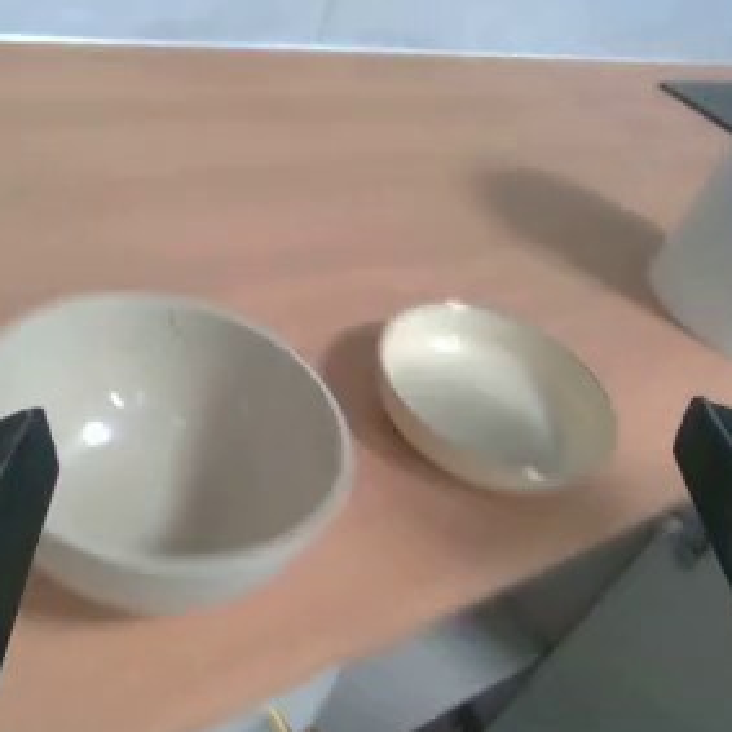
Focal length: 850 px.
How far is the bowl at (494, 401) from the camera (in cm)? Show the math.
True size ≈ 13.3 cm
Edges: (382, 345), (606, 457)
Size in pixels = √((606 - 382)² + (457 - 345)²) = 250 px
Depth = focal length · true size / size in pixels = 850 · 13.3 / 250 = 45.2 cm
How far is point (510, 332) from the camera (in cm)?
51.0
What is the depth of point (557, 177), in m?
0.783
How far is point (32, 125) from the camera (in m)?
0.575
